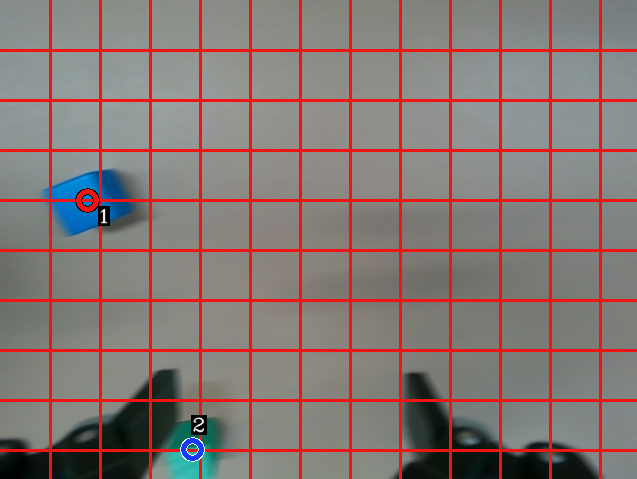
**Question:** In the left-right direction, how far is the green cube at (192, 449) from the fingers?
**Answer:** Left: 5.4 in.

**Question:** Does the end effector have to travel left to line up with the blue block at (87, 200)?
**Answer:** Yes.

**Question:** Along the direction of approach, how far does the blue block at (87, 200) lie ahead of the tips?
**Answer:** 8.4 in.

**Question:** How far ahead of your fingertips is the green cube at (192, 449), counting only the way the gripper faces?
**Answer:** 10.3 in.

